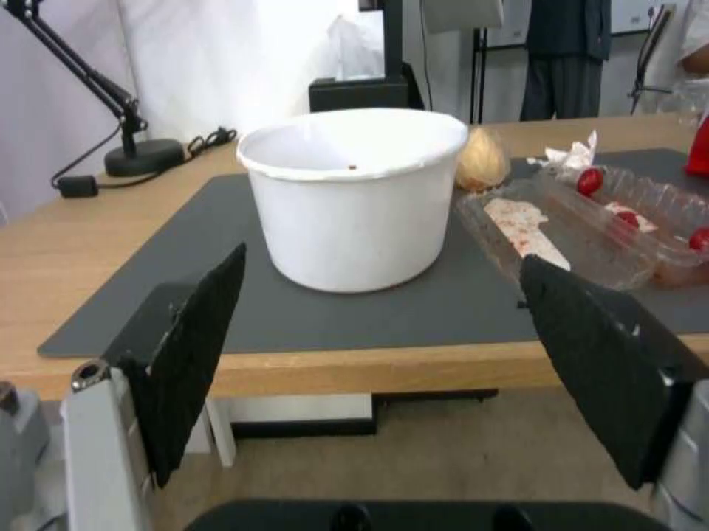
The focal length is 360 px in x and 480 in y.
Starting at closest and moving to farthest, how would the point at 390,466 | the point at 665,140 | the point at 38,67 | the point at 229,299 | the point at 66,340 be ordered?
the point at 229,299 → the point at 66,340 → the point at 665,140 → the point at 38,67 → the point at 390,466

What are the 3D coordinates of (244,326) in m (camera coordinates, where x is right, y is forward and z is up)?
(-0.090, 0.297, -0.036)

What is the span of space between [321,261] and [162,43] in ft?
2.46

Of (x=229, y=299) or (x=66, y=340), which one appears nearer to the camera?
(x=229, y=299)

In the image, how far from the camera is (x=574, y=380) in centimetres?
9.7

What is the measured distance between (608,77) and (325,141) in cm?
347.9

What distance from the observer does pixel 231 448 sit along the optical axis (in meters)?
1.19

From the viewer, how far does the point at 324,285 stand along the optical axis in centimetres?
32.0

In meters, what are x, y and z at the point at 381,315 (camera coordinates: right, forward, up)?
(0.023, 0.299, -0.030)

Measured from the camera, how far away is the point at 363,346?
0.27 m

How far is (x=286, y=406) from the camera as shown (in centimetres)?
124.5

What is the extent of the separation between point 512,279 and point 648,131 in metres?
0.62

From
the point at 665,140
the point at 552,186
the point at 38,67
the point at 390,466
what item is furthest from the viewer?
the point at 390,466

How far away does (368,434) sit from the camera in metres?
1.23

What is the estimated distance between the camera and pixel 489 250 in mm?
357

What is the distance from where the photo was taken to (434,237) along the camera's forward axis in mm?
337

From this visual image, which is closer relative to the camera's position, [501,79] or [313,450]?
[313,450]

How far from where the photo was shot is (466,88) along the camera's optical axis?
2916 mm

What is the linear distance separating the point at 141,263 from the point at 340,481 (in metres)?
0.90

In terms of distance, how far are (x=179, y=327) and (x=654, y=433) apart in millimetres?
105

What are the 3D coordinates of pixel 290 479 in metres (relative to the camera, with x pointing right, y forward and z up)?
(-0.198, 1.124, -0.500)

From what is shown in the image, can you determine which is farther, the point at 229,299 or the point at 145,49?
the point at 145,49

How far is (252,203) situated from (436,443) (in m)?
0.93
